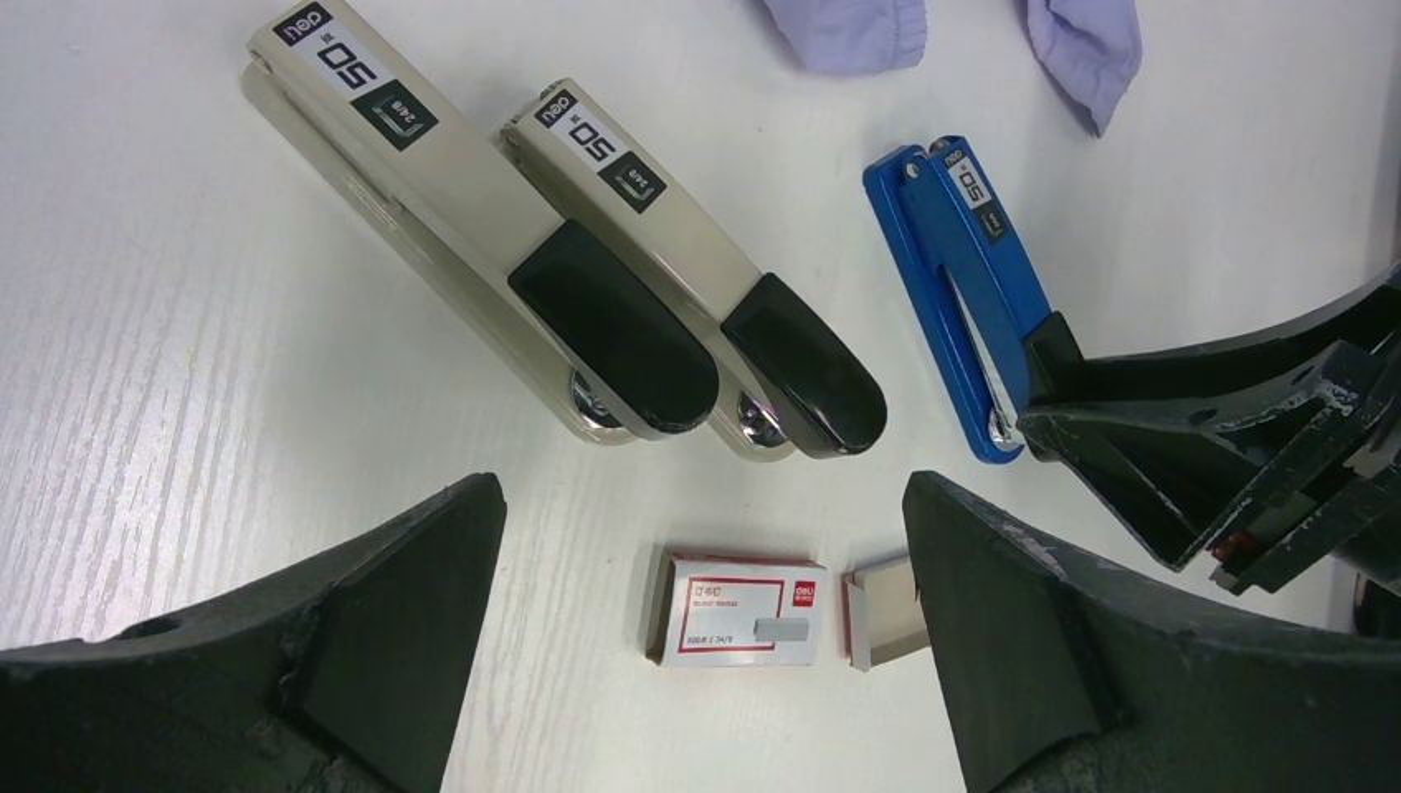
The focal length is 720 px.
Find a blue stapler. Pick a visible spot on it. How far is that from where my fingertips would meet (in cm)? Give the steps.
Where the fingertips would meet: at (702, 488), depth ≈ 14.9 cm
Blue stapler: at (950, 235), depth ≈ 27.9 cm
Forward = object depth − fingertip depth = 27.9 − 14.9 = 13.0 cm
Right of the fingertips ≈ 9.5 cm
Down from the fingertips ≈ -8.3 cm
Distance = √(forward² + right² + down²) = √(13.0² + 9.5² + (-8.3)²) = 18.1 cm
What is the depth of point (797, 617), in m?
0.273
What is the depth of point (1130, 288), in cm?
38.5
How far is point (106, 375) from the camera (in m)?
0.179
